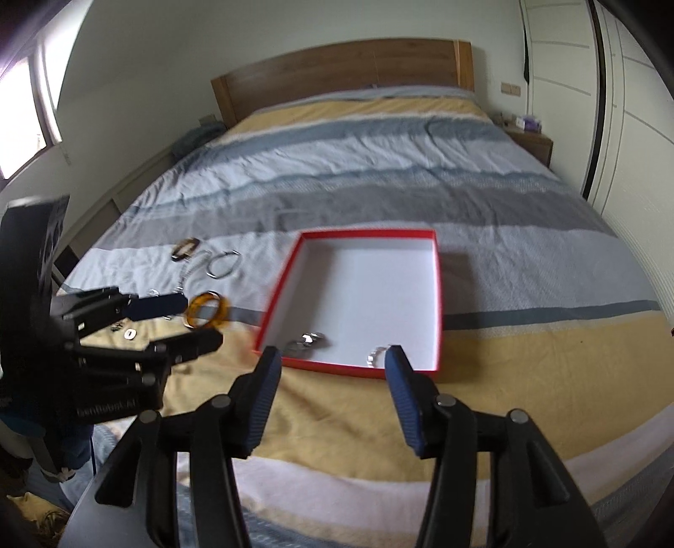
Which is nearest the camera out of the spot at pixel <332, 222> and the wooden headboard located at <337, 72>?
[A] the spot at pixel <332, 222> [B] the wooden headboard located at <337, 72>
A
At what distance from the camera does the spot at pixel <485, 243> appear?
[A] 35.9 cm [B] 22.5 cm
A
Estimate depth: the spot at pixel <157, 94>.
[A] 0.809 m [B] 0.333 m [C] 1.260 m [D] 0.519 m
C
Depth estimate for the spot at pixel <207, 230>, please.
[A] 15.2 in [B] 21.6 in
B
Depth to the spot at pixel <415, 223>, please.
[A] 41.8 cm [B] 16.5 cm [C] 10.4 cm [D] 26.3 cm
A
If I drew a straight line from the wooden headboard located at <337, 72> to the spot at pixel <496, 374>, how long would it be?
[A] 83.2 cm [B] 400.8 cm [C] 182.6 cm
C
